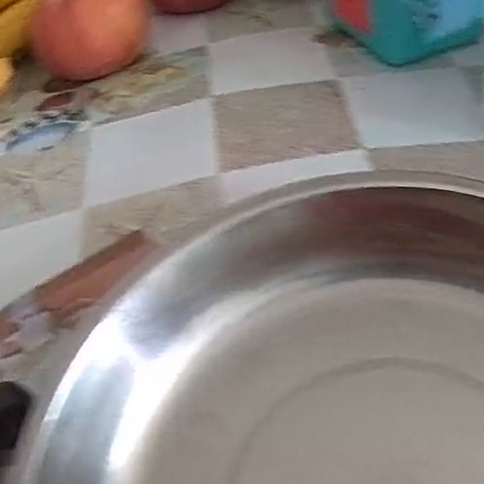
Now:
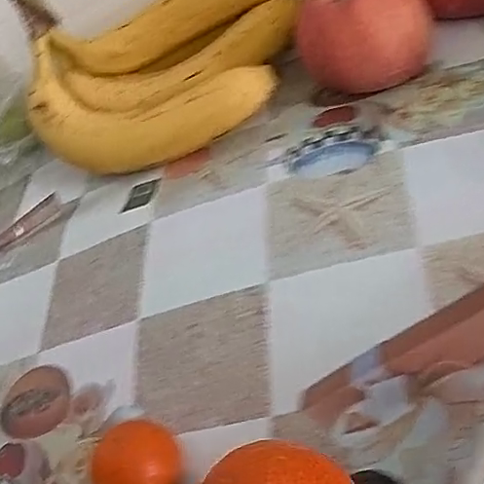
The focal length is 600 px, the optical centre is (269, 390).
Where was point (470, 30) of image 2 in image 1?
[194, 23]
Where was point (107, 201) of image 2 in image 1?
out of view
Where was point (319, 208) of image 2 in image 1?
[18, 179]
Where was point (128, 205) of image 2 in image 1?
out of view
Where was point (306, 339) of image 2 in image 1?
out of view
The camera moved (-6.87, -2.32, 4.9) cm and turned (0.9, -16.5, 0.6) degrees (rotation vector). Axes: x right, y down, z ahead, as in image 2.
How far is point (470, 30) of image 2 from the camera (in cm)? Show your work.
In image 1: (194, 23)
Lens distortion: too large to triangulate
Estimated depth ≈ 28.1 cm
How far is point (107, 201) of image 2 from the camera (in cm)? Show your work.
In image 1: out of view, so can't triangulate
Estimated depth ≈ 33.2 cm
